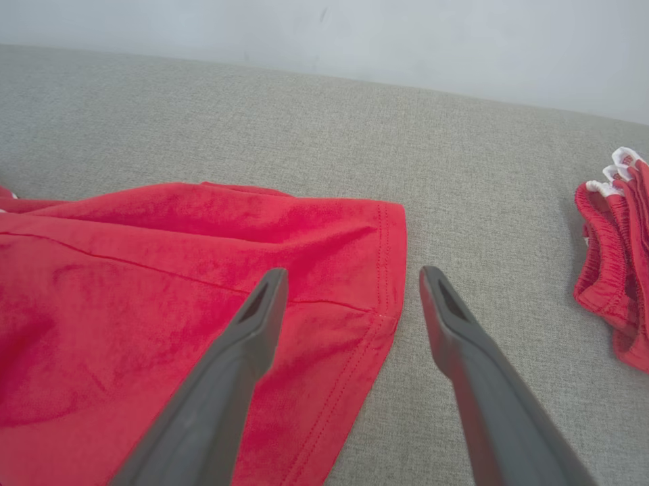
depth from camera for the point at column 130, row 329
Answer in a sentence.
It's about 0.187m away.
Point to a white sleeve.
I can't spot any white sleeve.
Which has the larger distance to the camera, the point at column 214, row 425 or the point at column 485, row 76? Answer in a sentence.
The point at column 485, row 76 lies farther out.
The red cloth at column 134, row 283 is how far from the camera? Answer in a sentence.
The camera is 0.194m from the red cloth at column 134, row 283.
